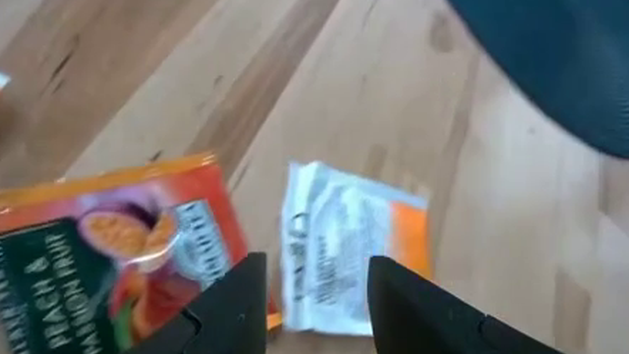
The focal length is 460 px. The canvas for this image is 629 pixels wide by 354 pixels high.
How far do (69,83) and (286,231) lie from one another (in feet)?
0.301

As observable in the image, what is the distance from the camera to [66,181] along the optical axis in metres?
0.136

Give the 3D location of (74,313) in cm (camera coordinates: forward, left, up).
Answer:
(12.3, 6.7, -3.8)

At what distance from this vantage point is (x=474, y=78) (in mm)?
298

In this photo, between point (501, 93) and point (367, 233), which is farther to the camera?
point (501, 93)

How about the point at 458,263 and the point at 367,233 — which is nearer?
the point at 367,233

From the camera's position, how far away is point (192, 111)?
0.173 metres

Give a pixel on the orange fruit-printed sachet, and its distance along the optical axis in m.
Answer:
(97, 273), 0.130 m

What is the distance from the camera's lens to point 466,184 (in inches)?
10.00

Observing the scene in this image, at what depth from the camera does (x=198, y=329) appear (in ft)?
0.219

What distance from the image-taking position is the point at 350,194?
0.653ft

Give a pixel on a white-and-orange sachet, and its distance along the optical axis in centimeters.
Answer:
[346, 266], 18.2 centimeters

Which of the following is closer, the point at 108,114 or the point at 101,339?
the point at 101,339

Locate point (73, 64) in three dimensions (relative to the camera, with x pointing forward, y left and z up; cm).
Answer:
(15.3, 8.2, 3.8)

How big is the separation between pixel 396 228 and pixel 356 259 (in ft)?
0.094

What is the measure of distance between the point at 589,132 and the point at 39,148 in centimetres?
37.0

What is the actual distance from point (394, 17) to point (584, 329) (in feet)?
0.689

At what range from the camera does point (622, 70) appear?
44.4 cm

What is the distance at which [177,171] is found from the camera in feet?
0.518
